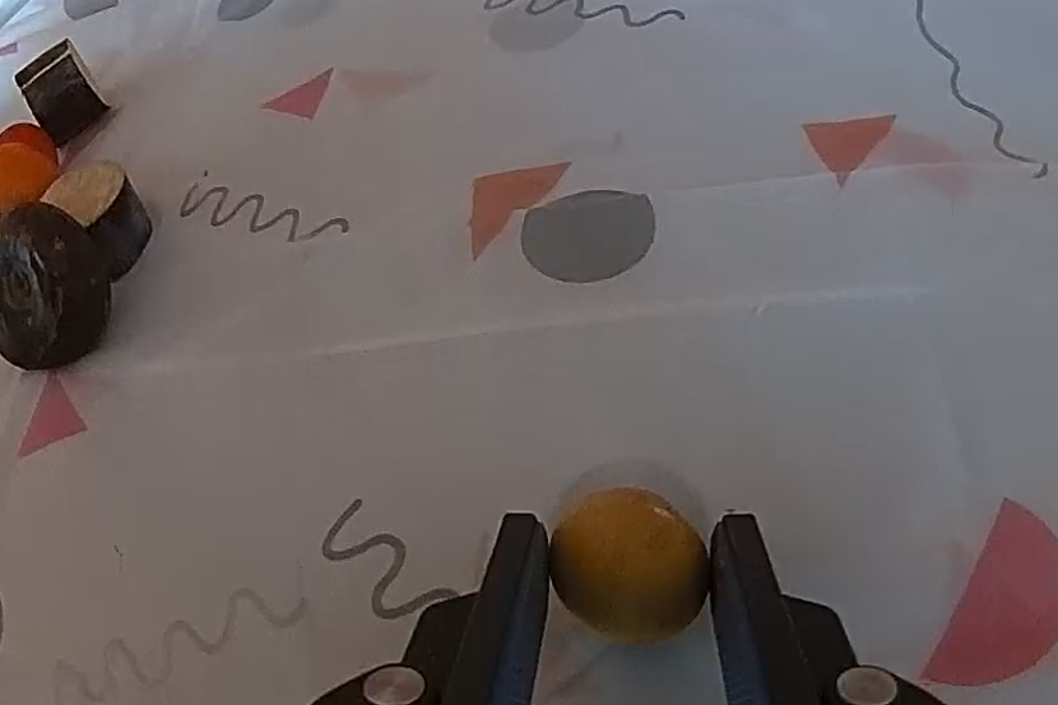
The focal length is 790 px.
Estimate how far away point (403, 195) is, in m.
0.19
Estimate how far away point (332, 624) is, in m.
0.13
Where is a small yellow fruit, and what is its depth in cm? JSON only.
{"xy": [629, 565], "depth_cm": 11.3}
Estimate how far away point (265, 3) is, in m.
0.26
